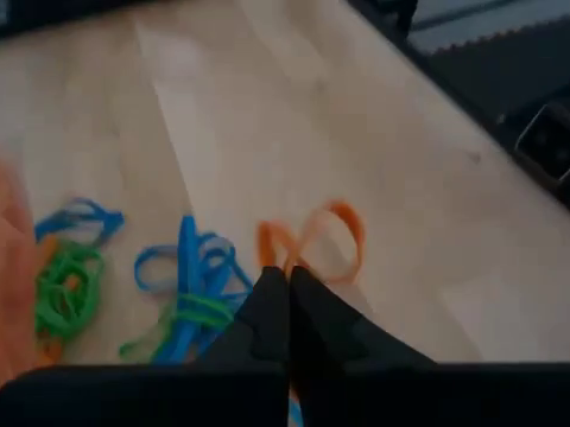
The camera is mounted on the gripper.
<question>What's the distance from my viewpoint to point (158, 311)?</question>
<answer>24.2 cm</answer>
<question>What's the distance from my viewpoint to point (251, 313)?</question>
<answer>7.5 cm</answer>
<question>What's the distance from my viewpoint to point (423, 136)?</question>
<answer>32.9 cm</answer>
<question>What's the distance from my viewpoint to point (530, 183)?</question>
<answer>29.8 cm</answer>
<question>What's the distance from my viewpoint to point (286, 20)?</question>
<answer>44.7 cm</answer>
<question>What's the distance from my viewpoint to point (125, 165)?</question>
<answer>31.8 cm</answer>
